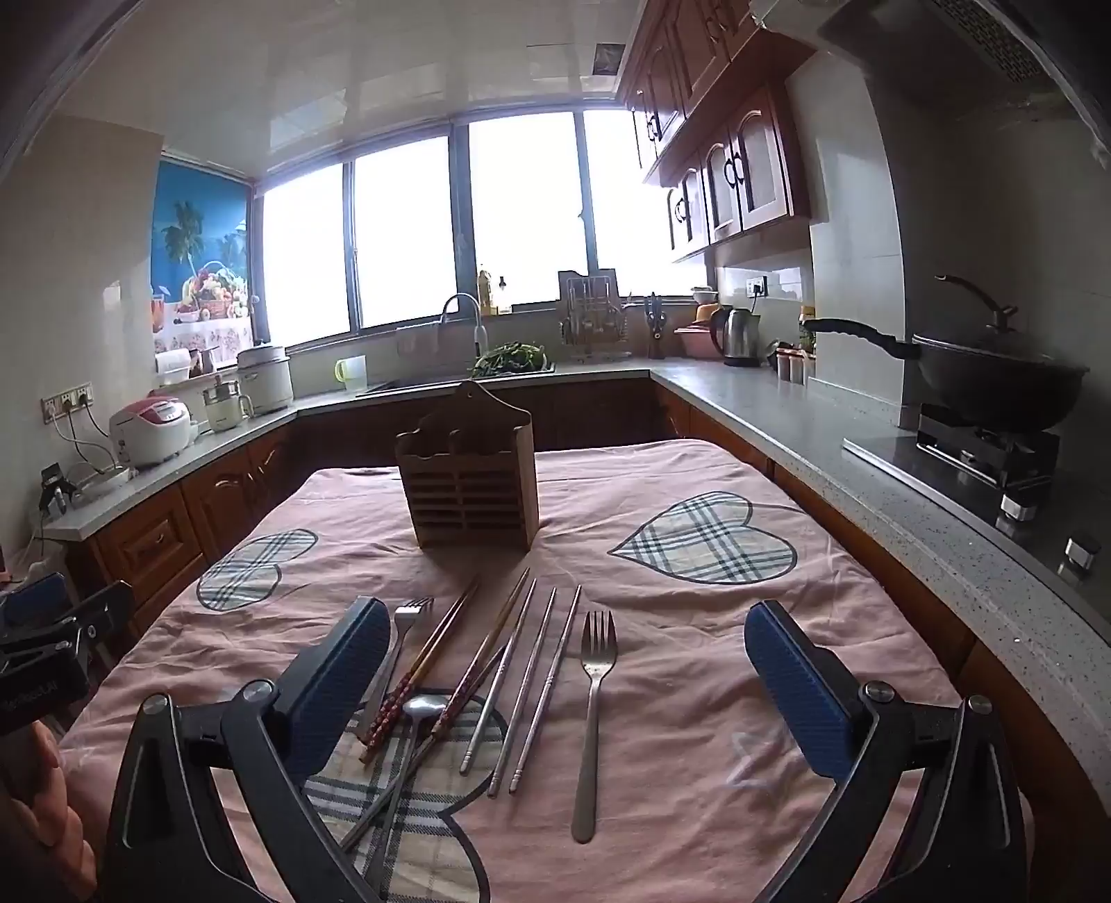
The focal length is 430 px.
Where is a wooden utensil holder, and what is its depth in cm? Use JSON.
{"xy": [469, 459], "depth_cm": 44.9}
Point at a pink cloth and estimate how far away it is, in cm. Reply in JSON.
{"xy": [707, 791], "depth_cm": 18.2}
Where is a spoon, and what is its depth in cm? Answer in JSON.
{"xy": [422, 706], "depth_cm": 26.1}
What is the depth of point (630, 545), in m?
0.467
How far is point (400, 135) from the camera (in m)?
1.695
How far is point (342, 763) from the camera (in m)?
0.210
